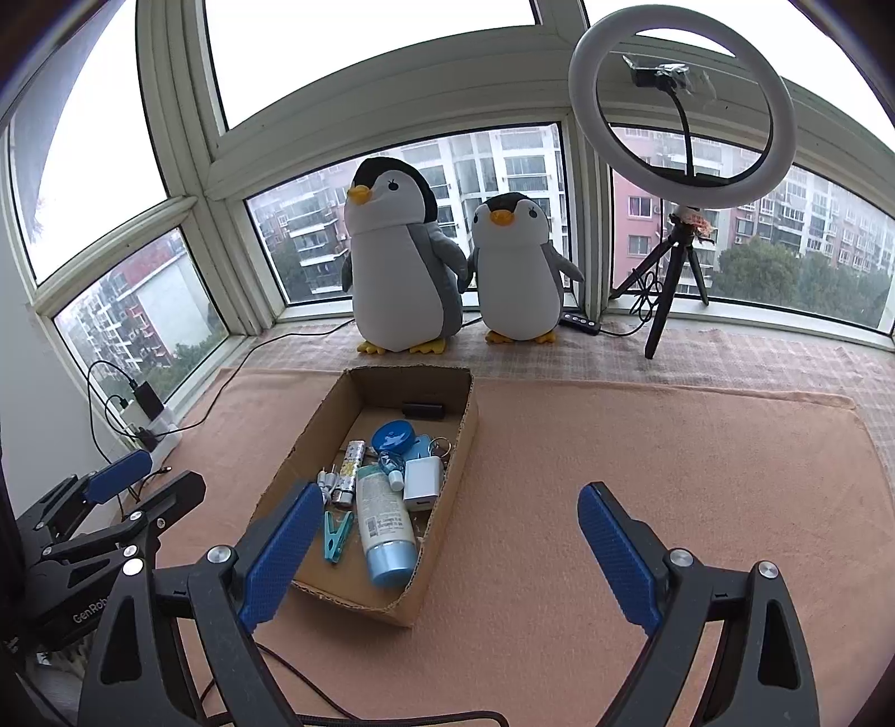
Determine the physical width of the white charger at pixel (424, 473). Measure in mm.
Roughly 35 mm.
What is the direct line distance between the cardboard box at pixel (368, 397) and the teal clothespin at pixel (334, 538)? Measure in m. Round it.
Roughly 0.20 m.
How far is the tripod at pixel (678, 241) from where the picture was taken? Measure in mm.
Roughly 360 mm.
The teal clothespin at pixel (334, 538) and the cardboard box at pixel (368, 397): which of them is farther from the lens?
The cardboard box.
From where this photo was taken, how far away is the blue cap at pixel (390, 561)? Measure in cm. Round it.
Roughly 25 cm.
